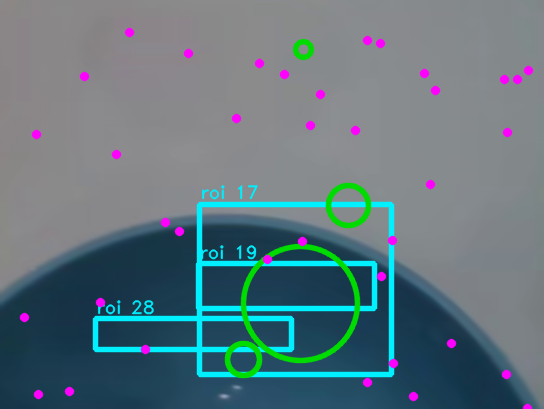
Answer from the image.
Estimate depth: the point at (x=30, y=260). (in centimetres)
27.4
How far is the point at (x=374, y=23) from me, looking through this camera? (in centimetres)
32.2
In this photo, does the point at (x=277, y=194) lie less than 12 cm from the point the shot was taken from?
No
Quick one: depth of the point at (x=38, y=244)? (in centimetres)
27.7
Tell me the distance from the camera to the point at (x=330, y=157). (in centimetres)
28.9
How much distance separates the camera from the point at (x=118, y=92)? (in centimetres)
31.0
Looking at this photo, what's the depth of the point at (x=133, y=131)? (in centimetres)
30.0
